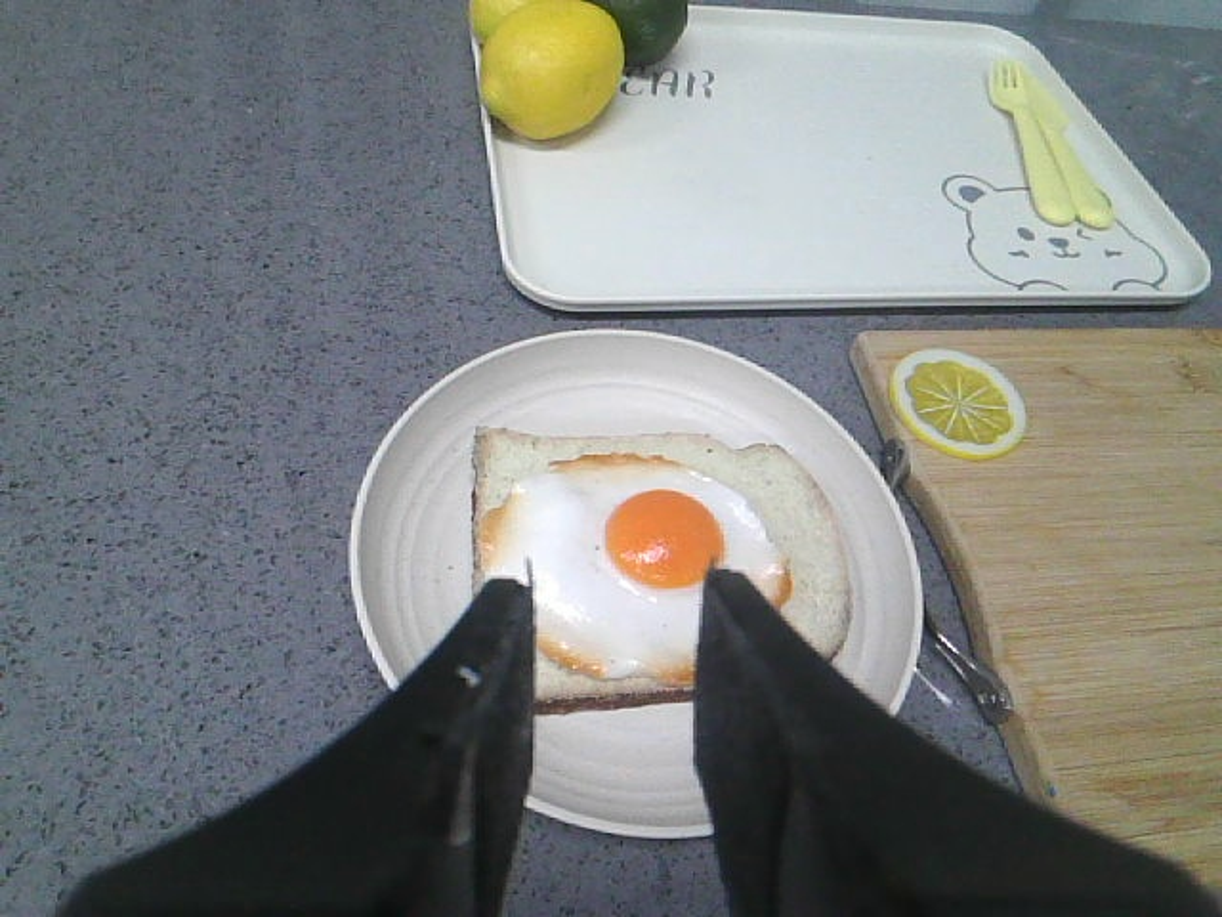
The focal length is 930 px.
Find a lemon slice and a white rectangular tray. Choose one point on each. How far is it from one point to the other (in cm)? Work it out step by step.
Lemon slice: at (961, 405), depth ≈ 39.9 cm
White rectangular tray: at (808, 161), depth ≈ 53.1 cm
Offset in the image plane ≈ 14.5 cm
Depth offset = 53.1 − 39.9 = 13.2 cm
Total distance = √(offset in the image plane² + depth offset²) = √(14.5² + 13.2²) = 19.6 cm
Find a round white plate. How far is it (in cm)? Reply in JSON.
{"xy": [613, 772], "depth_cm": 29.8}
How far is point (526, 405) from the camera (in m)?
0.377
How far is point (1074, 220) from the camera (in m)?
0.526
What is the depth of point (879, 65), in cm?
60.9
